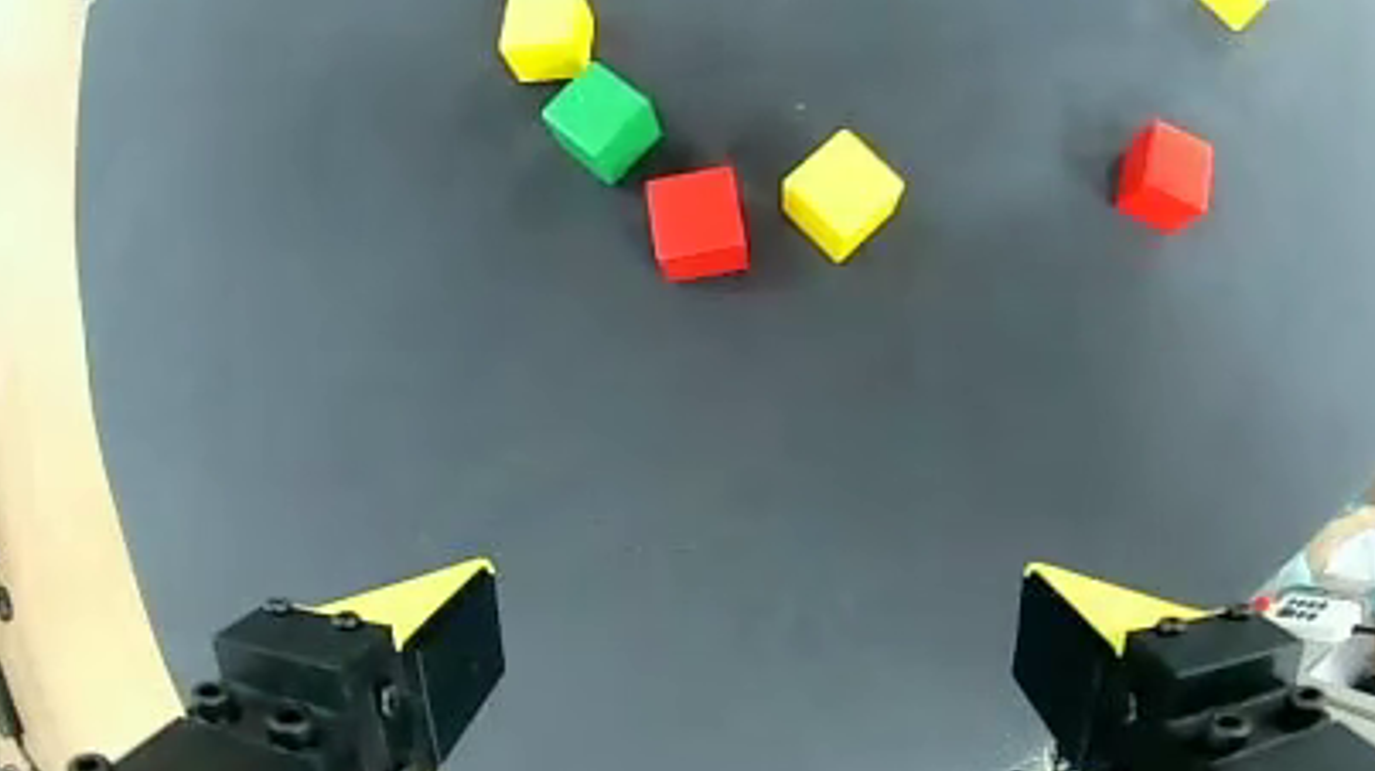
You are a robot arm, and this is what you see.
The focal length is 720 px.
Quick check: width of the yellow cube located at (841,192) (centimeters)? Return JSON. Answer: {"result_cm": 3.6}
width check, the red cube located at (697,220) vs 4 cm: is it wider
Return JSON. Answer: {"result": false}
Give the depth of the green cube located at (598,117) relative to the camera. Use centimeters. Return JSON. Answer: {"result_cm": 25.0}
